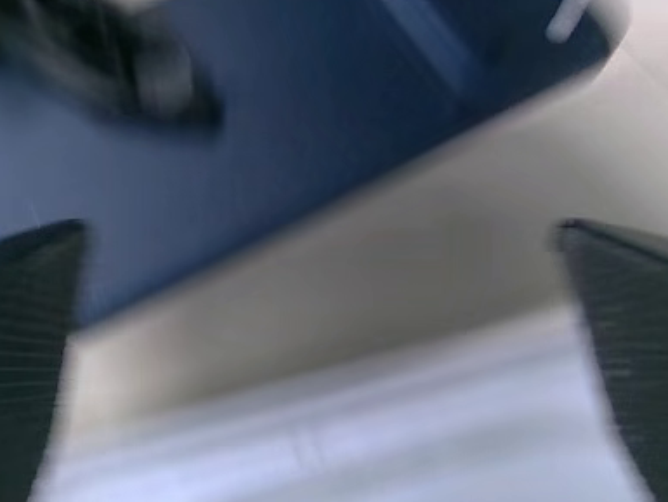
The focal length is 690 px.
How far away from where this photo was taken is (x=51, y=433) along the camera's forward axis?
0.268ft

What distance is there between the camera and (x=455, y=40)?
17.5 cm

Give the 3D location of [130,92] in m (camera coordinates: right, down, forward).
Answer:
(-0.048, -0.037, 0.157)

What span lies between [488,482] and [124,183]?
112 millimetres

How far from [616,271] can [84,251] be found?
7.3 centimetres

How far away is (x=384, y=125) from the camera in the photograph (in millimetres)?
165

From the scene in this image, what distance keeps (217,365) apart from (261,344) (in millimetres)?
13

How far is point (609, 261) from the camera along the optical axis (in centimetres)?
9.2

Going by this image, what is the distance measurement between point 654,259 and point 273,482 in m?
0.117

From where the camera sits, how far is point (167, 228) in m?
0.152

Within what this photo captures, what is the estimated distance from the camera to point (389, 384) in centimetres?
18.8

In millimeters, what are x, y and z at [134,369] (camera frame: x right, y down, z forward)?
(-56, 33, 190)

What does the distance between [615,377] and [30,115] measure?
135 millimetres

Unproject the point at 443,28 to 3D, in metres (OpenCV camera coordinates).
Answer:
(0.028, -0.057, 0.176)

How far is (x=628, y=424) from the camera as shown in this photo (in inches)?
3.45

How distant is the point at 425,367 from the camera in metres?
0.190

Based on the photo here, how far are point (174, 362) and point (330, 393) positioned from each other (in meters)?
0.044

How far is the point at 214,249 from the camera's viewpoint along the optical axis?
0.497 feet
